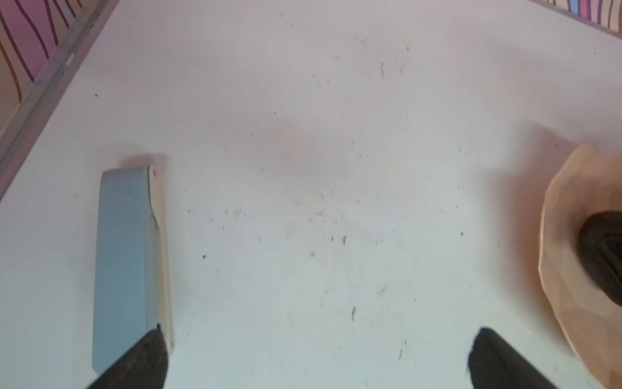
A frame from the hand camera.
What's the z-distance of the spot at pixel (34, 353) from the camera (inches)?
10.6in
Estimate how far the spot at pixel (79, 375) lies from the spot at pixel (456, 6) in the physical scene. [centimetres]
57.1cm
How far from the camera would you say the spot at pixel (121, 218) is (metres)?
0.252m
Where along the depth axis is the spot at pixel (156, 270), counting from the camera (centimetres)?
27.3cm
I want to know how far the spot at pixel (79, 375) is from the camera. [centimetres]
27.1cm
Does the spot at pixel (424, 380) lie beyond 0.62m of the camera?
no
